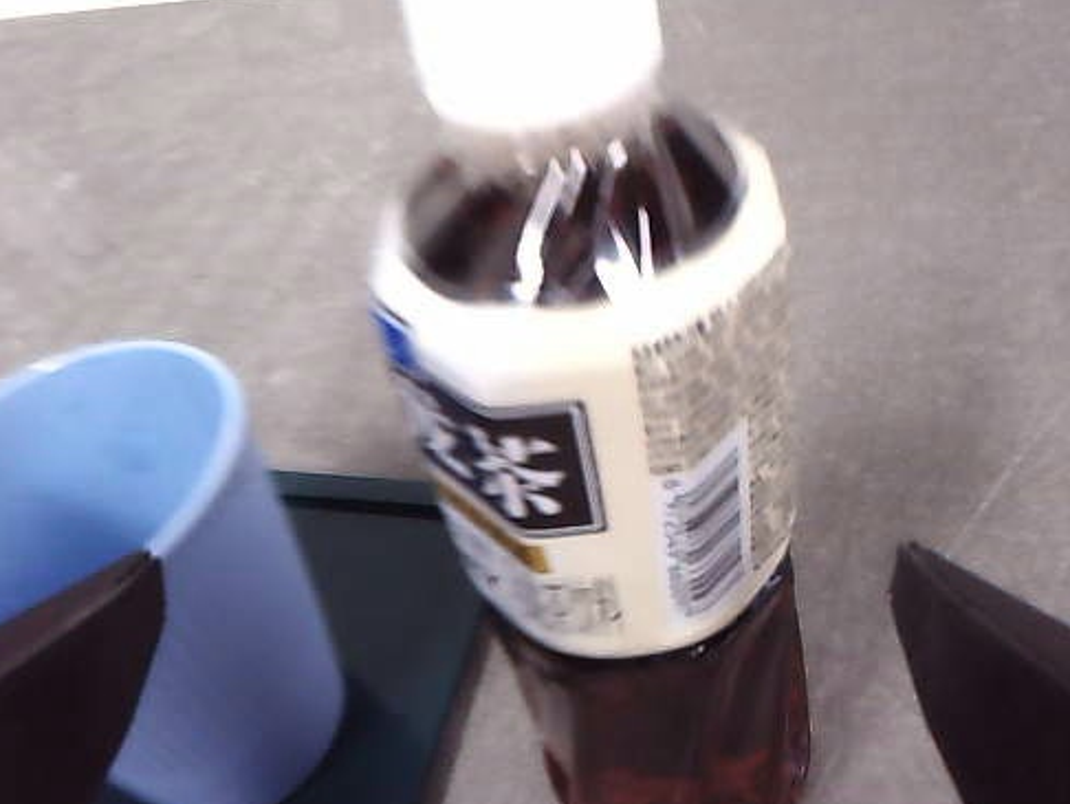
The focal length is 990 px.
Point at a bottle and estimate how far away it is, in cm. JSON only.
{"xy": [580, 267], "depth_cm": 12.2}
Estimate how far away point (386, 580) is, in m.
0.30
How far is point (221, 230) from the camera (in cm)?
47.5
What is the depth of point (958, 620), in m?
0.10
